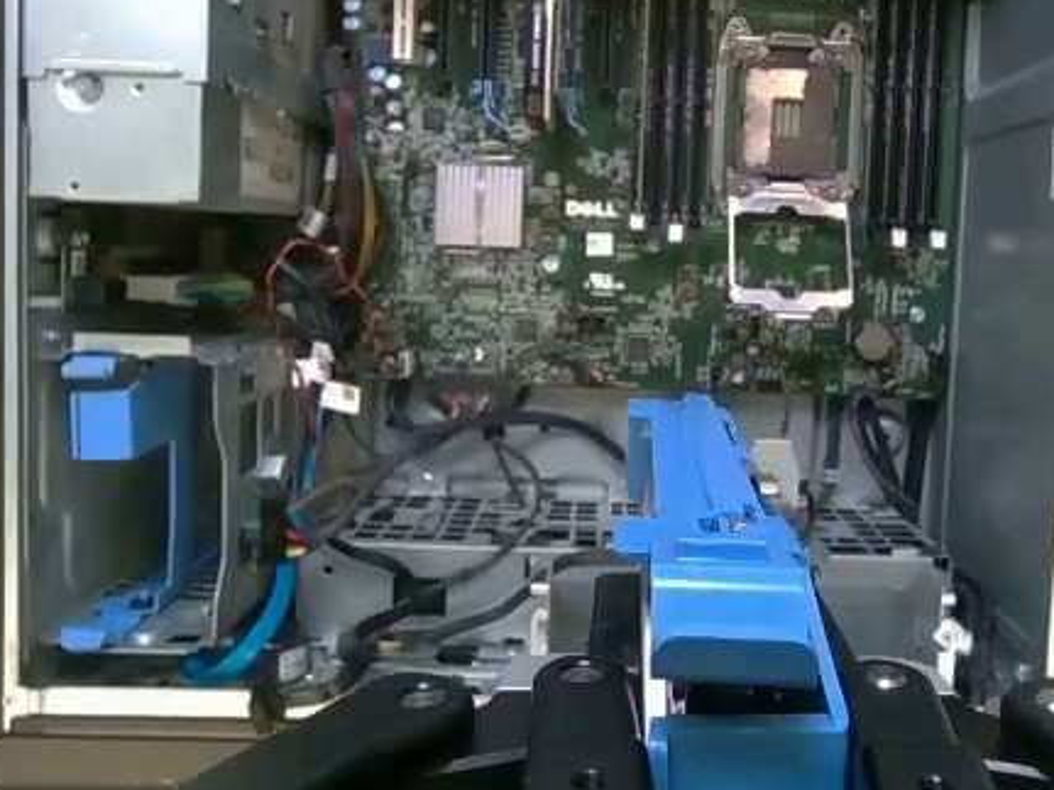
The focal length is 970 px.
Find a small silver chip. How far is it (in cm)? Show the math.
Pixel: (478, 211)
Edge pixels: (436, 205), (522, 205)
Size in the image = 522 - 436 = 86 px
True size: about 4.4 cm
Distance = focal length * true size / size in the image = 970 * 4.4 / 86 = 49.6 cm
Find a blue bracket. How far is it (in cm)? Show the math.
Pixel: (734, 602)
Edge pixels: (651, 646), (820, 618)
Size in the image = sqrt((820 - 651)^2 + (646 - 618)^2) = 171 px
True size: about 2.0 cm
Distance = focal length * true size / size in the image = 970 * 2.0 / 171 = 11.3 cm
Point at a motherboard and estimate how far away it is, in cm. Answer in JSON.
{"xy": [659, 94], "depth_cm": 50.5}
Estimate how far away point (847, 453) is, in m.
0.546
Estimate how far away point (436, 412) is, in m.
0.525
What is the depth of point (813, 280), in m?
0.518
